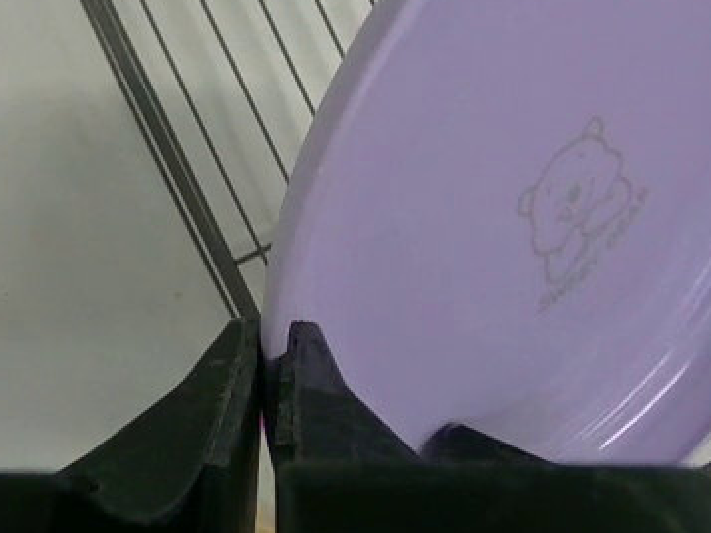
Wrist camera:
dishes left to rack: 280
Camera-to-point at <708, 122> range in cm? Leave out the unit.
20.0
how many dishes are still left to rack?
280 dishes
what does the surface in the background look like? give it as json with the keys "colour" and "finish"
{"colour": "off-white", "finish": "plain and smooth"}
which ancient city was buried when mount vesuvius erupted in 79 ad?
pompeii
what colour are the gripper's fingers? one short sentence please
the gripper's fingers are black.
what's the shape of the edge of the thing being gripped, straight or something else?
curved, like a rounded rim
